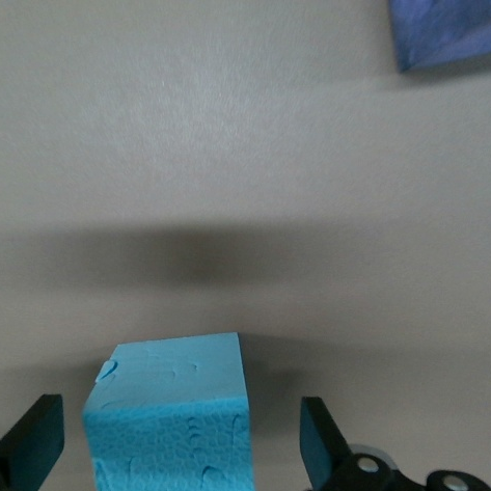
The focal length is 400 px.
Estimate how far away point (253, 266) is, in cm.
19.0
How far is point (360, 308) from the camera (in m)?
0.194
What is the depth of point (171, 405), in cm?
13.9
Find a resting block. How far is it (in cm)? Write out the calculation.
Pixel: (167, 409)
Opposite edges: (85, 427), (248, 415)
Span in pixels = sqrt((248 - 85)^2 + (427 - 415)^2) = 163 px
Physical span ≈ 5.7 cm
Distance = focal length * physical span / span in pixels = 400 * 5.7 / 163 = 14.0 cm
